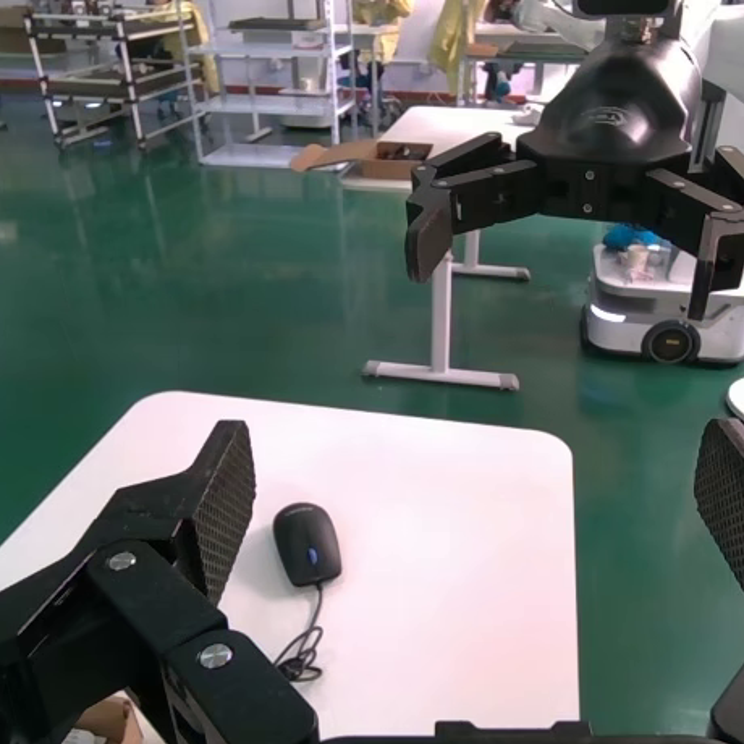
Edge to edge, the mouse spans 5 centimeters.
